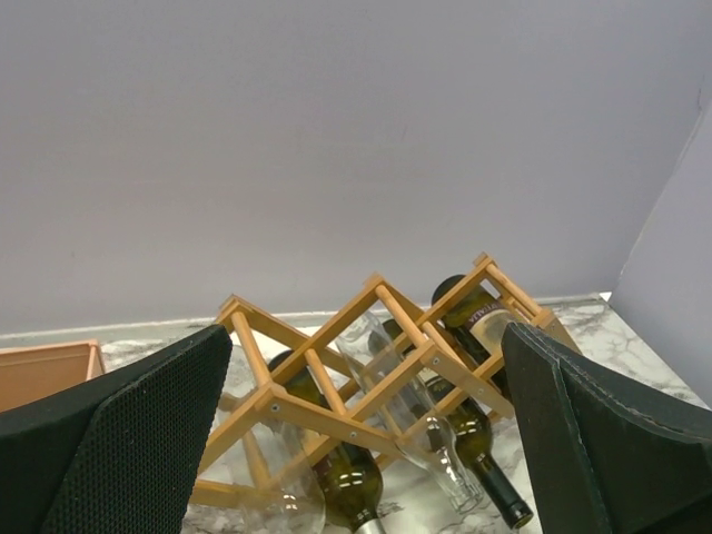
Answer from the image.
d(the wine rack at <432, 354>, the spot at <164, 334>) (cm): 48.6
the spot at <17, 152> to the spot at <82, 100> straight line (cm): 10.3
camera range to the wine rack at <432, 354> (cm): 43.3
